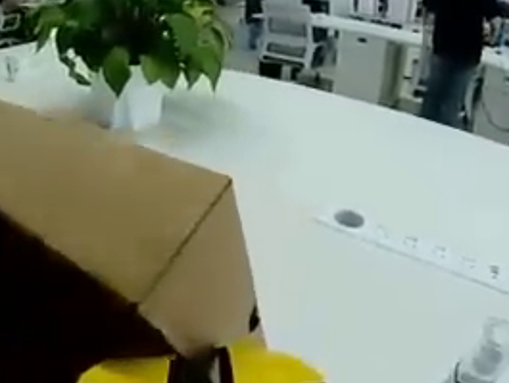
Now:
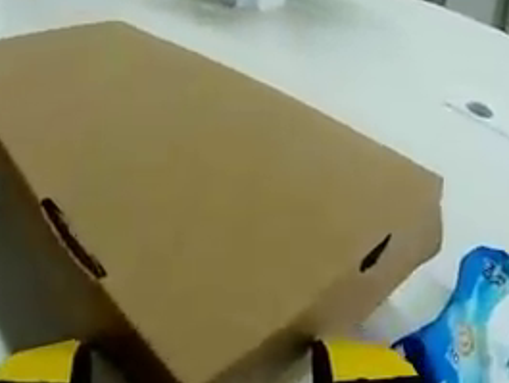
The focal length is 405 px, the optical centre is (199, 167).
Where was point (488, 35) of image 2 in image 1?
[368, 116]
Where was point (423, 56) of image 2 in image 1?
[295, 162]
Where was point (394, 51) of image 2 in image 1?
[265, 161]
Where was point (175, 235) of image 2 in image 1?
out of view
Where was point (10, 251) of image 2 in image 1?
out of view
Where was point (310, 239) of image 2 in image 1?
out of view
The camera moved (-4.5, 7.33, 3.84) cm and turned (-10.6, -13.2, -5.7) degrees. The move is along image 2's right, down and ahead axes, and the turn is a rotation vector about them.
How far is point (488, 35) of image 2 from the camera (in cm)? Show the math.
Match in image 1: (368, 116)
Lens distortion: too large to triangulate
Estimated depth ≈ 70.8 cm
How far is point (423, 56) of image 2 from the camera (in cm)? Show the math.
Match in image 1: (295, 162)
Lens distortion: too large to triangulate
Estimated depth ≈ 54.7 cm
